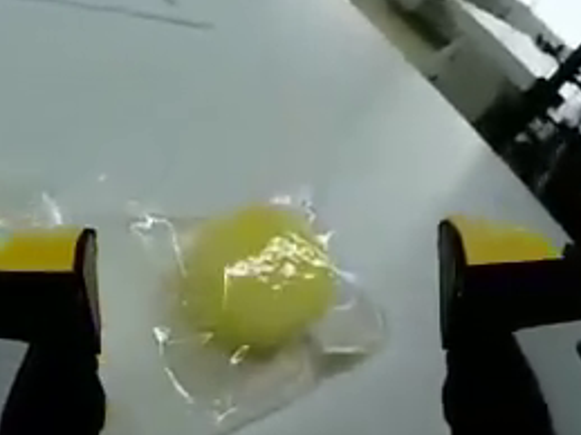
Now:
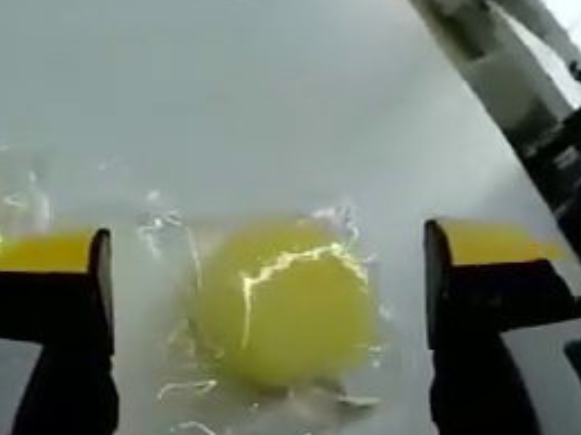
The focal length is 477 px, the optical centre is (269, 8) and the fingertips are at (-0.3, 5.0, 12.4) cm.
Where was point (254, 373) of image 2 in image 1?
[239, 335]
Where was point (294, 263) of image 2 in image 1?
[264, 244]
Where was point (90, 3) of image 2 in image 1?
[67, 53]
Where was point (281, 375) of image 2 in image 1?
[262, 333]
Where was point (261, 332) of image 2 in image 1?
[240, 305]
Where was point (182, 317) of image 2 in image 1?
[169, 301]
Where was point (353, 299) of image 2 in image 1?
[317, 267]
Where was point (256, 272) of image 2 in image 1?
[232, 255]
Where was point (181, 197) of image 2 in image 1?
[166, 200]
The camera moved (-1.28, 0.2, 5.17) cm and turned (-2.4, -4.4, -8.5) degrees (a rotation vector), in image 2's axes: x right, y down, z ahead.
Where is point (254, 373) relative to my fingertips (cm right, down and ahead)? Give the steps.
Same point in image 1: (239, 335)
Lens distortion: too large to triangulate
Depth: about 14.0 cm
Right of the camera: about -0.6 cm
Down from the camera: about 13.7 cm
From the fingertips = (right, down, depth) - fingertips = (-0.6, 13.7, 14.0) - (-0.3, 5.0, 12.4) = (-0.3, 8.7, 1.6) cm
Between the fingers? no
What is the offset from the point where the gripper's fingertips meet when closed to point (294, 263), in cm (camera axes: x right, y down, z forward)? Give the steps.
Same point in image 1: (264, 244)
Lens distortion: too large to triangulate
Depth: about 17.8 cm
Right of the camera: about 1.1 cm
Down from the camera: about 10.6 cm
From the fingertips = (right, down, depth) - fingertips = (1.1, 10.6, 17.8) - (-0.3, 5.0, 12.4) = (1.4, 5.6, 5.4) cm
Between the fingers? no
